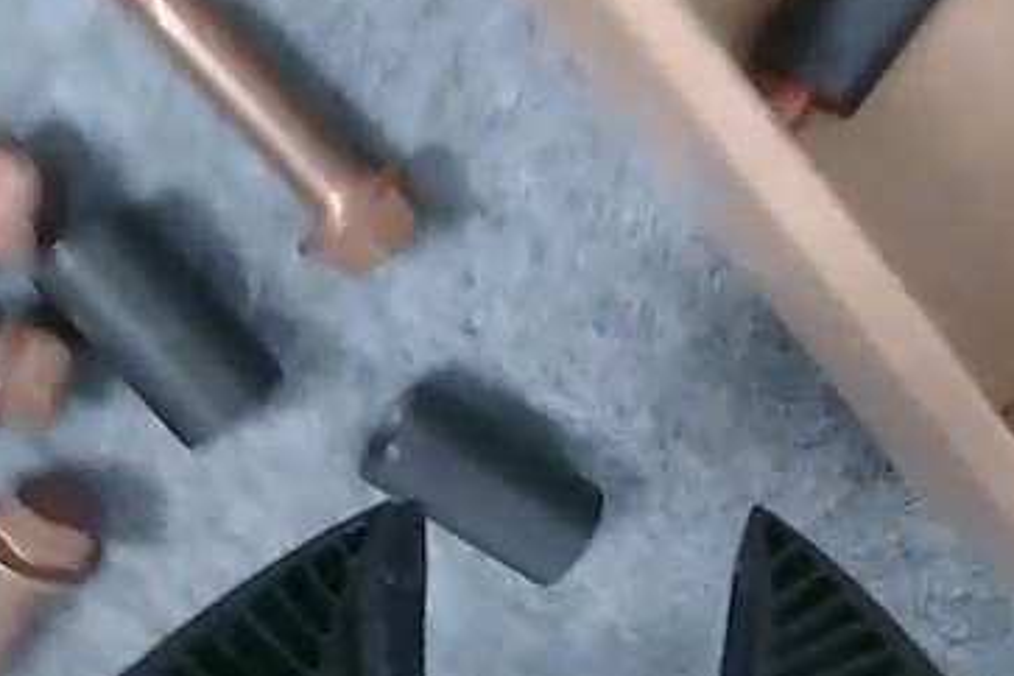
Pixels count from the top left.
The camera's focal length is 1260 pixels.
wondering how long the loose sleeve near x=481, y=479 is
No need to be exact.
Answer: approx. 4 centimeters
